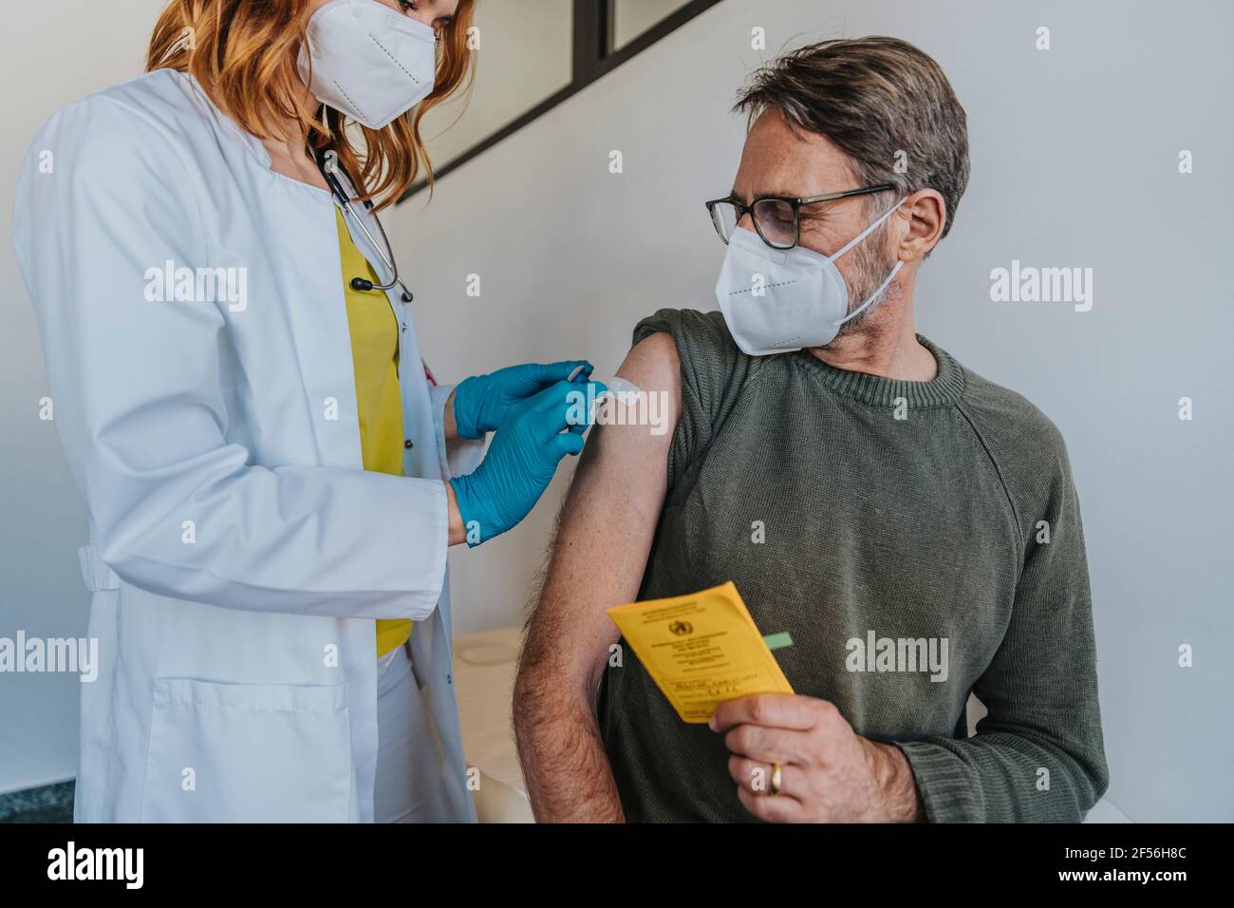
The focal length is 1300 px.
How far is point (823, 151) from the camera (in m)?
1.008
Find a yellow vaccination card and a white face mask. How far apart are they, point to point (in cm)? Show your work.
Yellow vaccination card: at (700, 649), depth ≈ 83.7 cm
White face mask: at (788, 293), depth ≈ 101.6 cm
Difference in the image plane ≈ 26.4 cm
Depth difference = 101.6 - 83.7 = 17.9 cm
Distance = √(difference in the image plane² + depth difference²) = √(26.4² + 17.9²) = 31.9 cm
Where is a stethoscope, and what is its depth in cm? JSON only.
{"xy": [359, 222], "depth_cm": 110.6}
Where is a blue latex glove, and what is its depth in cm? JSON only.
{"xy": [523, 457], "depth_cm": 101.7}
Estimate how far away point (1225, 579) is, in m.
0.965
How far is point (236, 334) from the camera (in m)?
0.954
